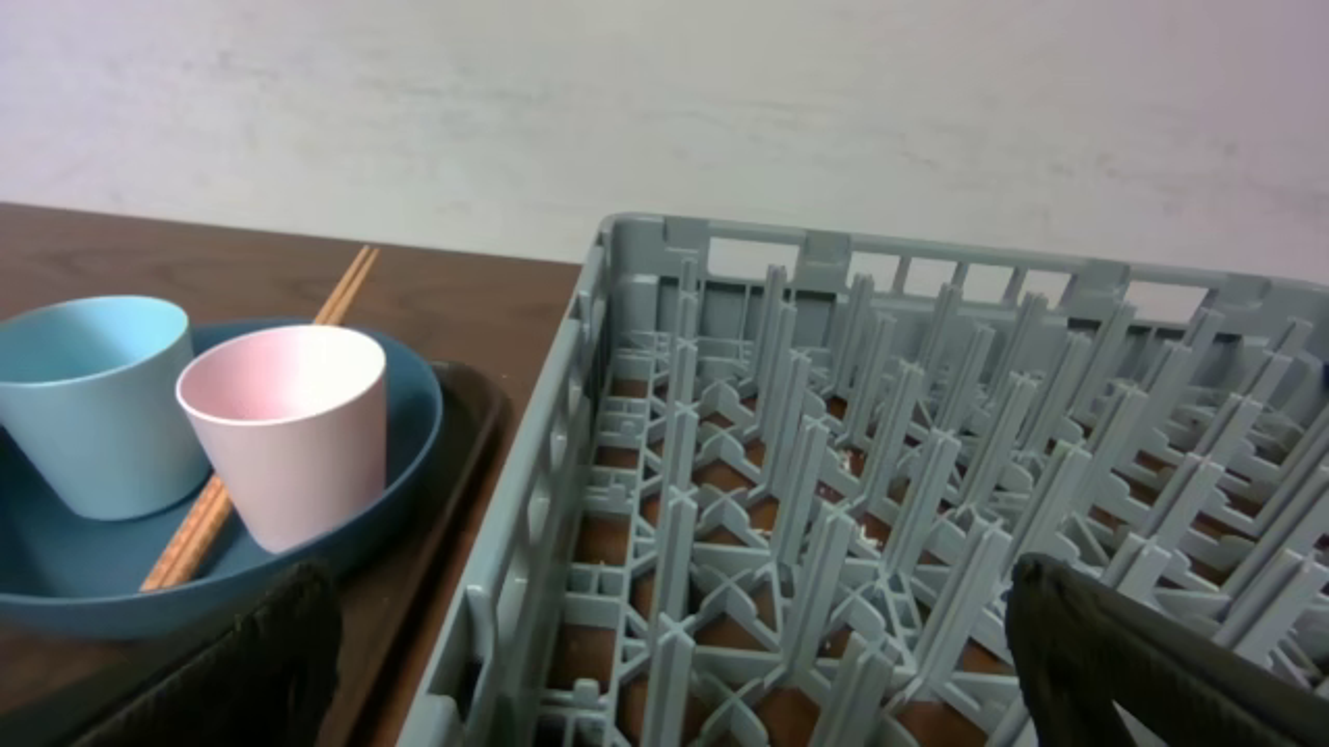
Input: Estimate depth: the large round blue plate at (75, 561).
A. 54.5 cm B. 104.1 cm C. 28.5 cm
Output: C
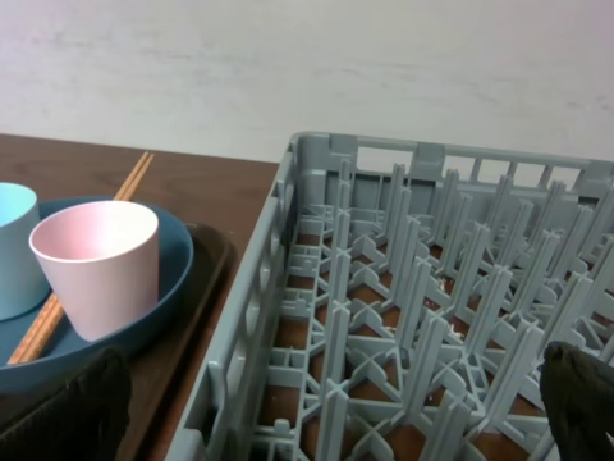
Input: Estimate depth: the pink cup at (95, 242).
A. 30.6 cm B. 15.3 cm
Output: A
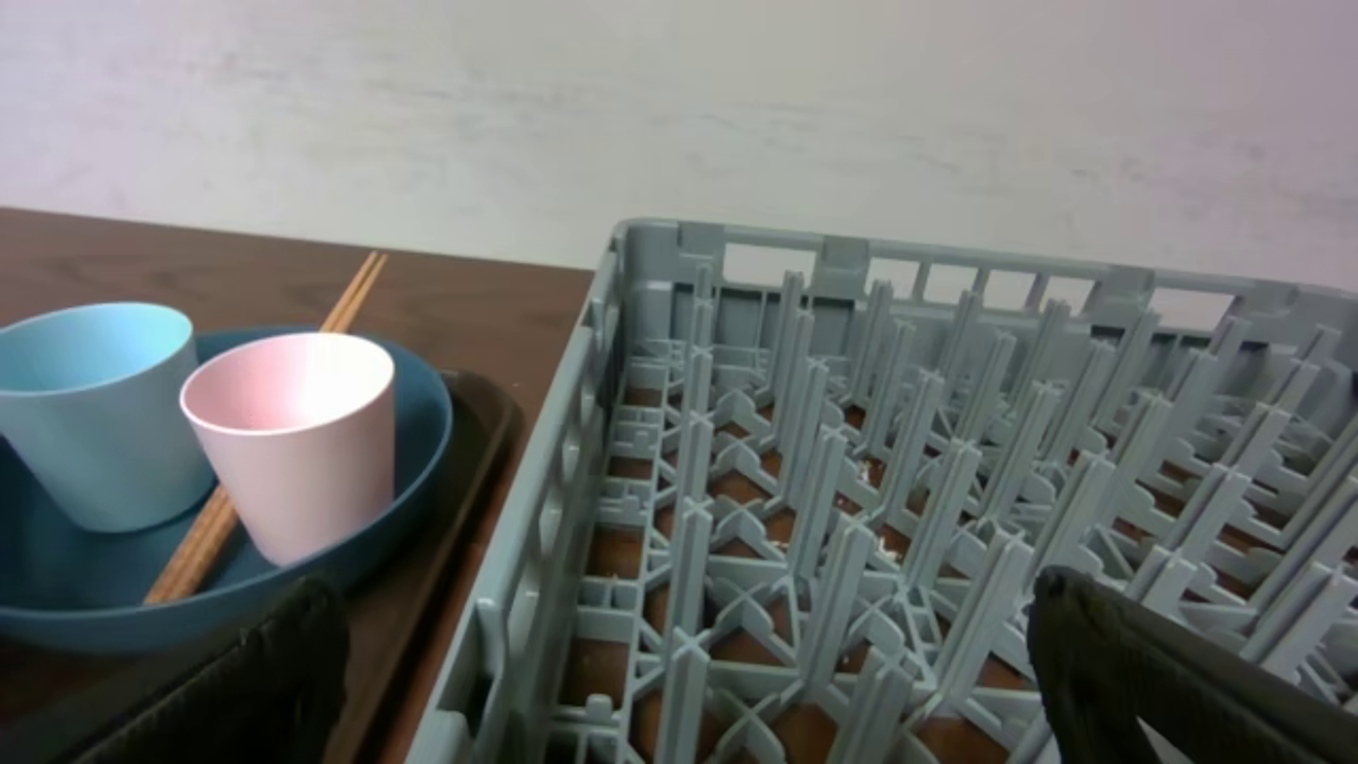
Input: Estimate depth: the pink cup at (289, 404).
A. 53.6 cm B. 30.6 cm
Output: B
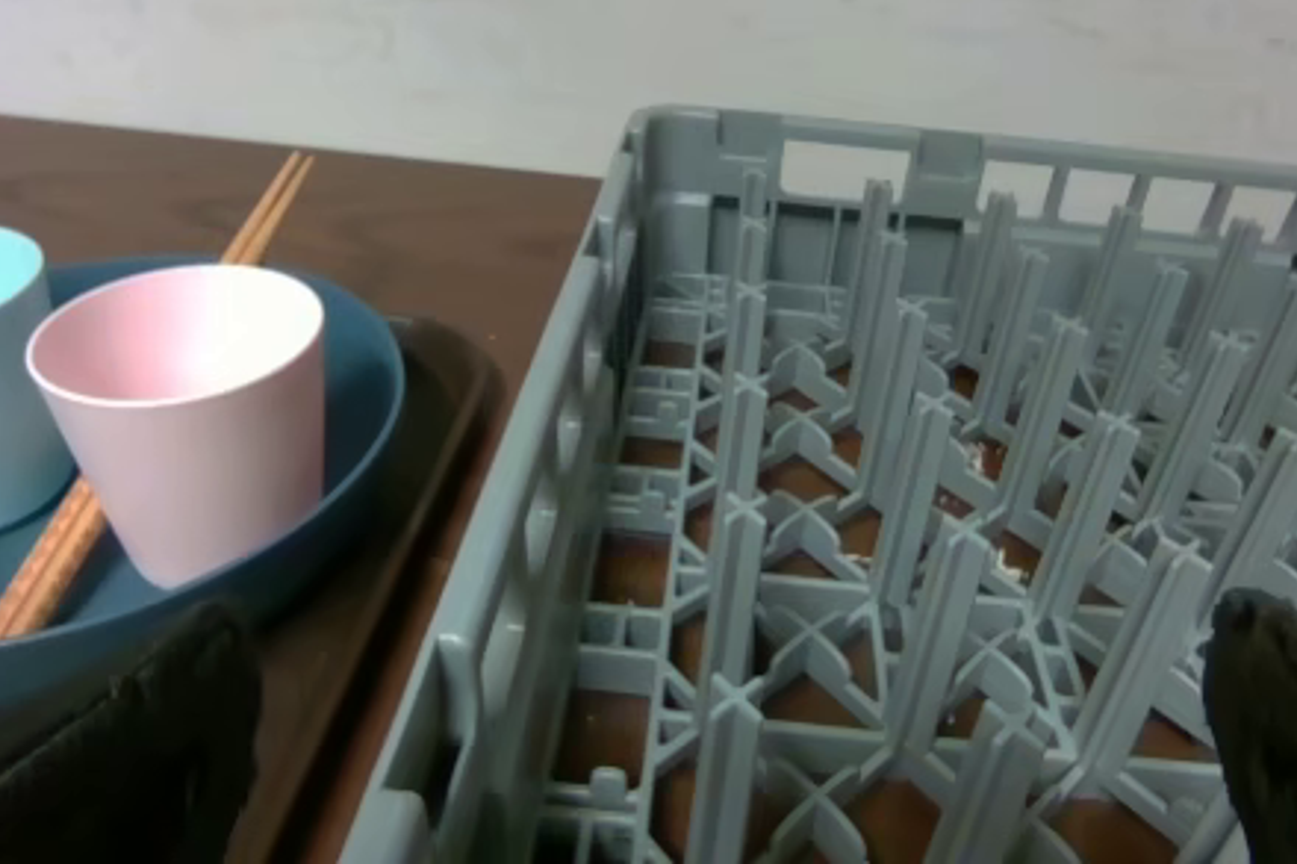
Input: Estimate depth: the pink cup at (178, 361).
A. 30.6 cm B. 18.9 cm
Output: A
